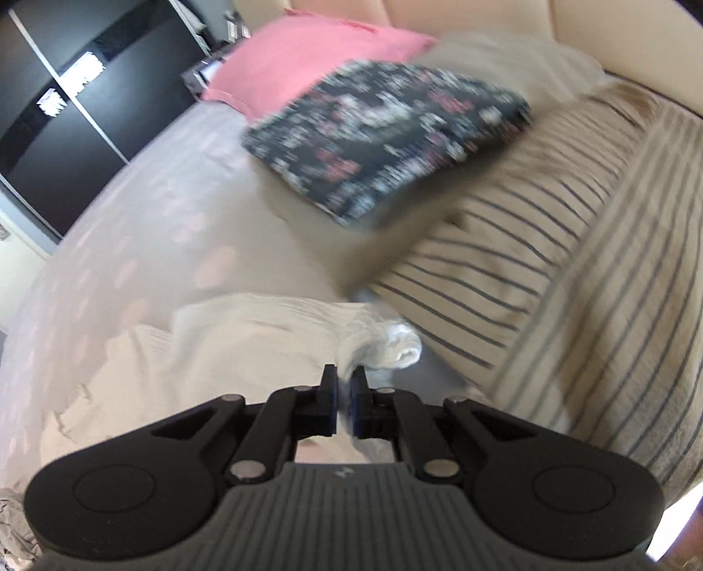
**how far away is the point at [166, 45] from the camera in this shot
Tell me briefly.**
Roughly 1481mm.

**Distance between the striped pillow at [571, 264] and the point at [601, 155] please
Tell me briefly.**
Around 101mm.

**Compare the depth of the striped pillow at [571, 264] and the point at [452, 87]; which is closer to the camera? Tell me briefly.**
That's the striped pillow at [571, 264].

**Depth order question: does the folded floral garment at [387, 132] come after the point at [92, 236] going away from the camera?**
No

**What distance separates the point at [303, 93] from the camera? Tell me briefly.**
The camera is 394mm from the point at [303, 93].

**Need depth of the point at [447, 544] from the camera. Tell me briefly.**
It's 37mm away.

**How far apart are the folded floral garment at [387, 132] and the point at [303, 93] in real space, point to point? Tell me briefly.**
About 196mm.

